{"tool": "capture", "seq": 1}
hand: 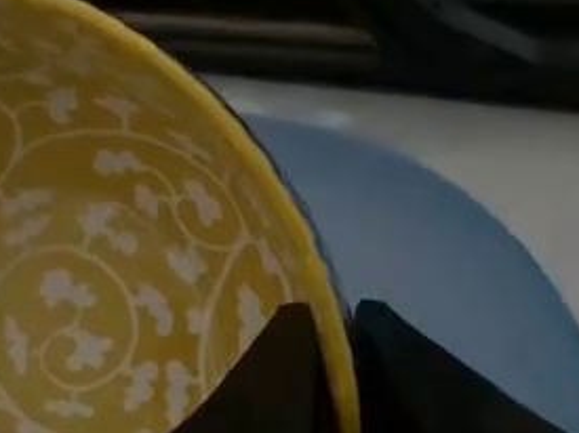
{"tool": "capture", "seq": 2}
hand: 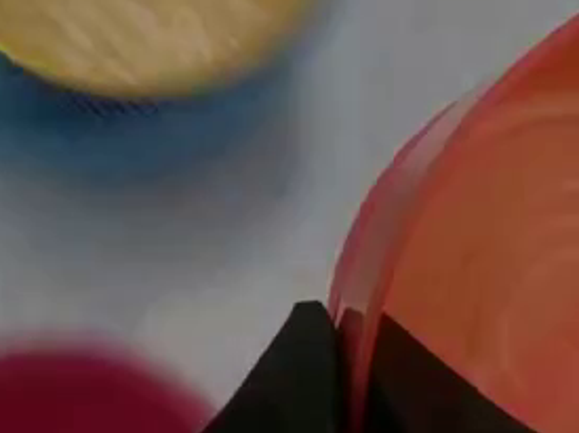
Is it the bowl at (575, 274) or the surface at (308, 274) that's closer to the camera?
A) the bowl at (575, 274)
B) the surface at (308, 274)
A

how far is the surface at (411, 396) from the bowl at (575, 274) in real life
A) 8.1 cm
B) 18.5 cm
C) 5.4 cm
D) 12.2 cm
A

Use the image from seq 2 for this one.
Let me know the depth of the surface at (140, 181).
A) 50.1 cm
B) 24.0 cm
B

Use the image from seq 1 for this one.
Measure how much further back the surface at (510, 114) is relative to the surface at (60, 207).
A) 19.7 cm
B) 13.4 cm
B

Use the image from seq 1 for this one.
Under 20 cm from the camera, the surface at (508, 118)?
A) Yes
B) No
B

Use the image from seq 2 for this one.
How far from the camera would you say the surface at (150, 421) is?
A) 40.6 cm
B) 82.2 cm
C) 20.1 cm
C

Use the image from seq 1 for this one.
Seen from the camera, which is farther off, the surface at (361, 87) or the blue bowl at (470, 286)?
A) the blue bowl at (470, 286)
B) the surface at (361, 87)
B

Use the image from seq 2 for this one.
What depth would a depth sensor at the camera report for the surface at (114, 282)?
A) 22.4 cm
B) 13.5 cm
A

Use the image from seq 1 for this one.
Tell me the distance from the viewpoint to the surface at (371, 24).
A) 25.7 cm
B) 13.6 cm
A

